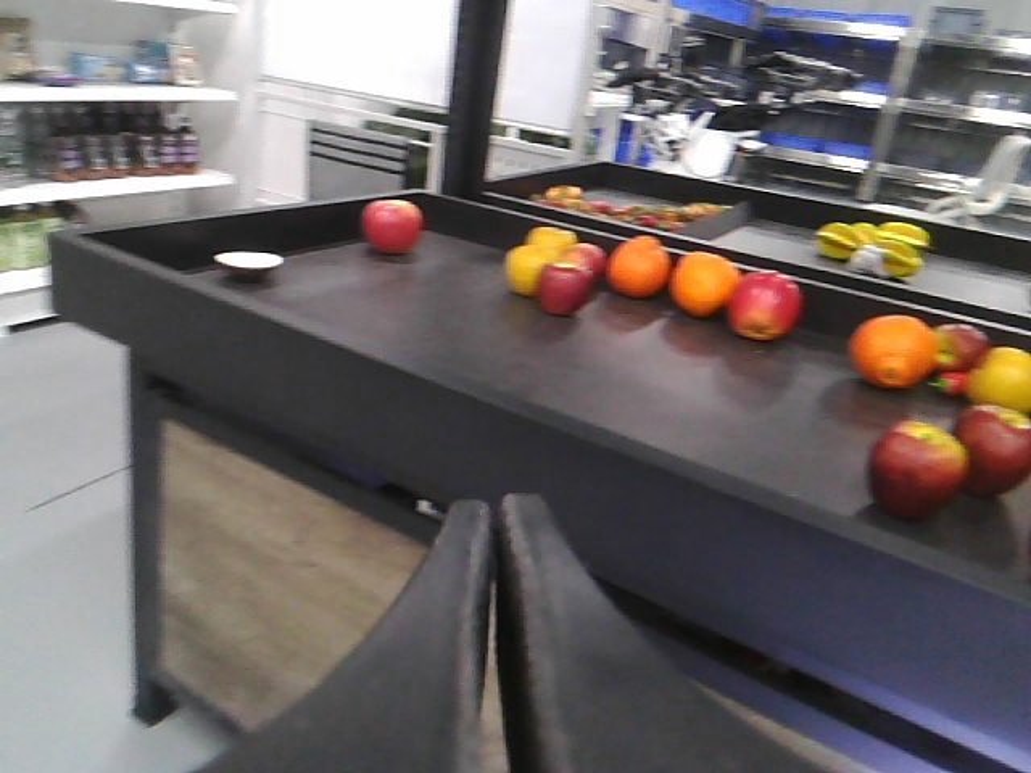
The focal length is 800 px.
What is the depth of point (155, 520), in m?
1.11
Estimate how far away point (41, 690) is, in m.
1.28
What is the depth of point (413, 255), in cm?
135.0
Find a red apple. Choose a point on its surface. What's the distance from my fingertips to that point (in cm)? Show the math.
Where the fingertips would meet: at (495, 551), depth ≈ 12.0 cm
Red apple: at (764, 310), depth ≈ 110.4 cm
Forward = object depth − fingertip depth = 110.4 − 12.0 = 98.4 cm
Right of the fingertips ≈ 37.3 cm
Down from the fingertips ≈ -8.9 cm
Straight-line distance = √(forward² + right² + down²) = √(98.4² + 37.3² + (-8.9)²) = 105.6 cm
